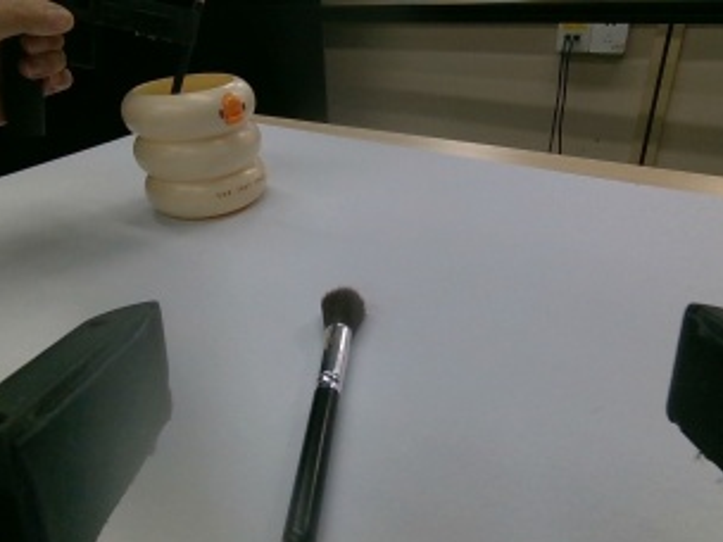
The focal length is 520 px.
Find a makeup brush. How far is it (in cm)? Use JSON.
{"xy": [341, 303], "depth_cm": 28.3}
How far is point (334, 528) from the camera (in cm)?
18.9
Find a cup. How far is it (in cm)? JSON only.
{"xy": [198, 141], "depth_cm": 39.0}
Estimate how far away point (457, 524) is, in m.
0.187
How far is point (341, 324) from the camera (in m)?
0.274
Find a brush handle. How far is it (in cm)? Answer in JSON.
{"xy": [312, 464], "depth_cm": 20.1}
